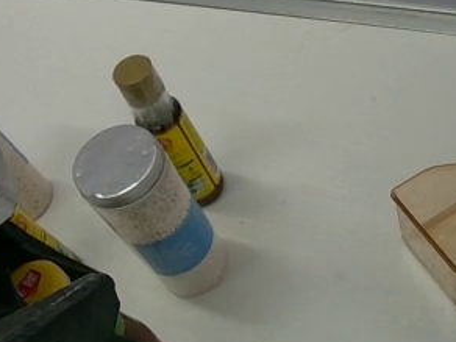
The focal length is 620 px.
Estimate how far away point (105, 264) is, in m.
0.520
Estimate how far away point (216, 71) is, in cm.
61.7
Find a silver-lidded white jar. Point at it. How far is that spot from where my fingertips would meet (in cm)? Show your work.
Where the fingertips would meet: pixel (296, 286), depth: about 14.9 cm
Silver-lidded white jar: pixel (125, 175), depth: about 37.5 cm
Ahead = object depth - fingertip depth = 37.5 - 14.9 = 22.6 cm
Right of the fingertips: about -10.4 cm
Down from the fingertips: about -3.6 cm
Total distance = sqrt(ahead^2 + right^2 + down^2) = sqrt(22.6^2 + (-10.4)^2 + (-3.6)^2) = 25.1 cm
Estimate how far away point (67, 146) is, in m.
0.602
